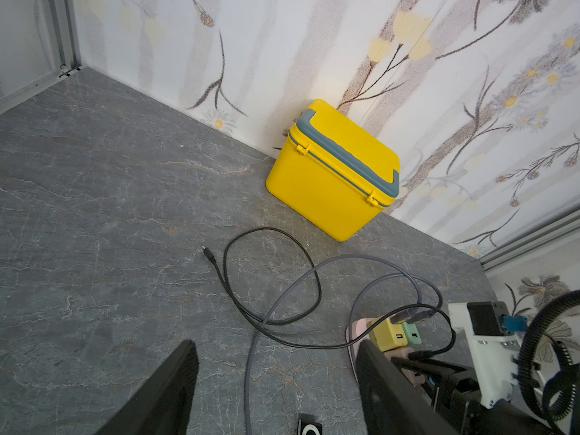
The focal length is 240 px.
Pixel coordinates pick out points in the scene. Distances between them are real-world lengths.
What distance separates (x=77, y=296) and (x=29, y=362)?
2.44 inches

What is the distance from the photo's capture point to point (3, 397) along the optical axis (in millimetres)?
194

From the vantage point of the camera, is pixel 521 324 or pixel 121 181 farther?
pixel 121 181

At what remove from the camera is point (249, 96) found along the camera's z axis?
508 millimetres

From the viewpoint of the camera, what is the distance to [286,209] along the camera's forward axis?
1.607ft

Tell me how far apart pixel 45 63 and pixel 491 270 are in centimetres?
121.6

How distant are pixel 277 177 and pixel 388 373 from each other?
405mm

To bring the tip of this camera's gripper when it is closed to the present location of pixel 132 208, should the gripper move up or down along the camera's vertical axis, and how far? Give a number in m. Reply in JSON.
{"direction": "up", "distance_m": 0.062}

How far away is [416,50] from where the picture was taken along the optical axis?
453mm

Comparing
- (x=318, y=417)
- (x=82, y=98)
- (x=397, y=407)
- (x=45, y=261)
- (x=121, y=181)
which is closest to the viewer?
(x=397, y=407)

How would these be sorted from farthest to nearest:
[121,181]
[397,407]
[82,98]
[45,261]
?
[82,98] → [121,181] → [45,261] → [397,407]

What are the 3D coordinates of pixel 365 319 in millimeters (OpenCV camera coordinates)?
(118, 151, 395)

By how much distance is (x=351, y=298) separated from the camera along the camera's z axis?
448mm

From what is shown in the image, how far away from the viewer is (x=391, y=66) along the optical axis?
0.471 m

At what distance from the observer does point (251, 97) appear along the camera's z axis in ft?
1.665

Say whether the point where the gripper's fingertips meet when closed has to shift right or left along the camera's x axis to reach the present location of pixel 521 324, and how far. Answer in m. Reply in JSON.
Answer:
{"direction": "right", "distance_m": 0.237}

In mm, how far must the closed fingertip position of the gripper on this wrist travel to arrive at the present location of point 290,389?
268

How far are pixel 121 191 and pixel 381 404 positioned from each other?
1.286ft

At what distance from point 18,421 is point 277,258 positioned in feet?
1.046

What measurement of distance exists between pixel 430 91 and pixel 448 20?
109 mm

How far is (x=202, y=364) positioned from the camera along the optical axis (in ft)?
0.918

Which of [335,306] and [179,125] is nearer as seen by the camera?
[335,306]

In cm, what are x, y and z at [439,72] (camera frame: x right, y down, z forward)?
(28.1, -25.7, 47.8)

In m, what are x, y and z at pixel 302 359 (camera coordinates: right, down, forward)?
(0.017, 0.185, 0.343)

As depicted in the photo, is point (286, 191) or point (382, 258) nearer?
point (286, 191)

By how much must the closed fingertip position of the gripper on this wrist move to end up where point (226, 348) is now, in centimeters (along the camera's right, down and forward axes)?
(-7.4, 10.4, 20.7)

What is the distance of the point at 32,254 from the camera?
0.828 feet
